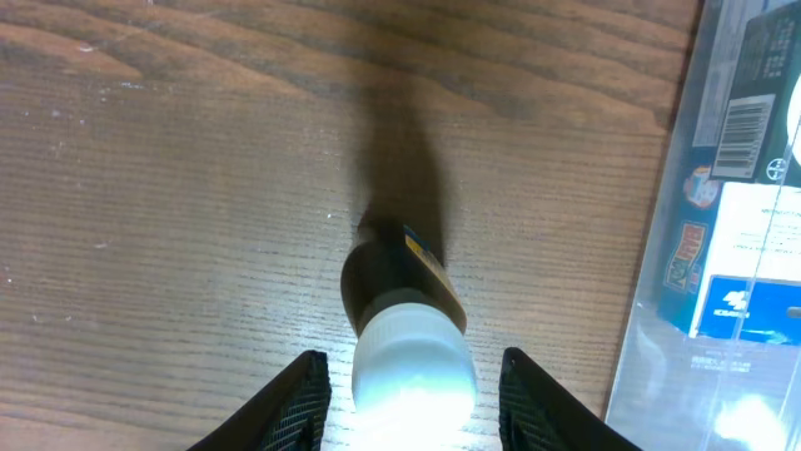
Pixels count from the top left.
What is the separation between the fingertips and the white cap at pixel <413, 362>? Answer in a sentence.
From the end effector fingertips to the white cap at pixel <413, 362> it is 0.006 meters.
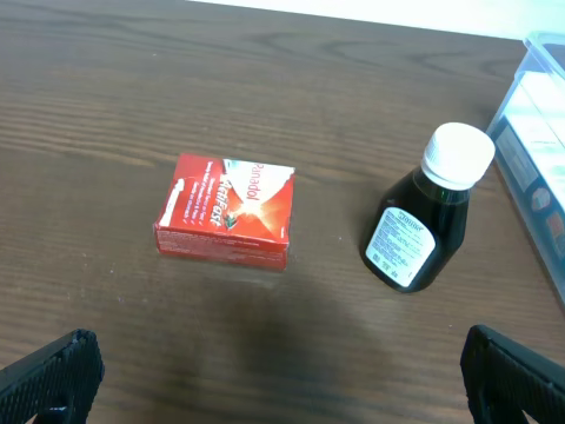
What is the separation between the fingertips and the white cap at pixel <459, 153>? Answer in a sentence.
From the end effector fingertips to the white cap at pixel <459, 153> it is 0.140 meters.
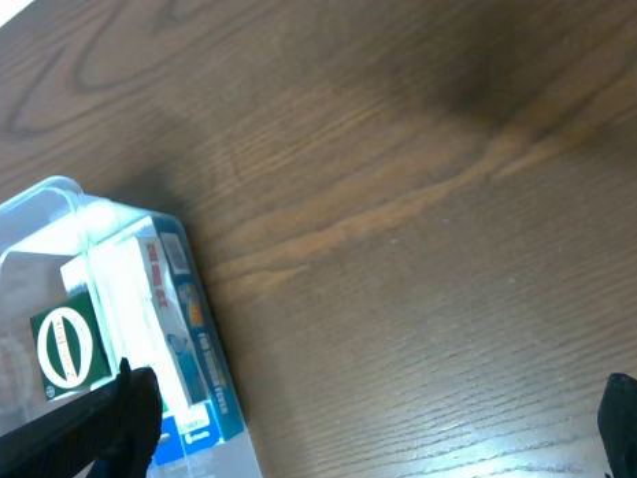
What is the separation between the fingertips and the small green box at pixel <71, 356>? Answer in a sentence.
From the end effector fingertips to the small green box at pixel <71, 356> it is 0.302 meters.
